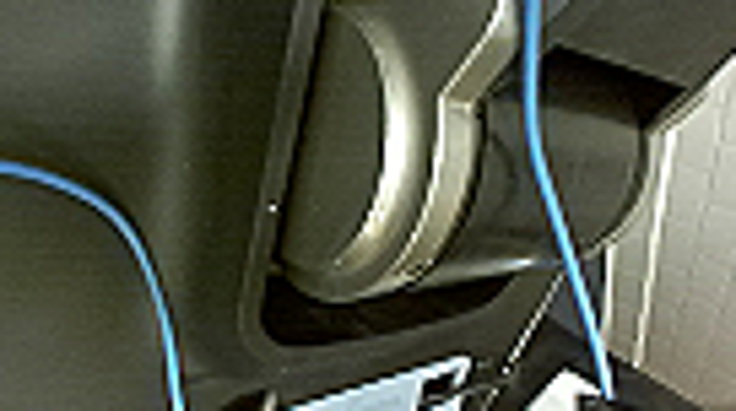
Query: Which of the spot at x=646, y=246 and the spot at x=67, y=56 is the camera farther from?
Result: Probably the spot at x=646, y=246.
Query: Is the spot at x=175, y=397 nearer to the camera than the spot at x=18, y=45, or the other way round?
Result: Closer: the spot at x=18, y=45
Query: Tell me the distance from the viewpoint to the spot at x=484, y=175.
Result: It's about 160 mm away.
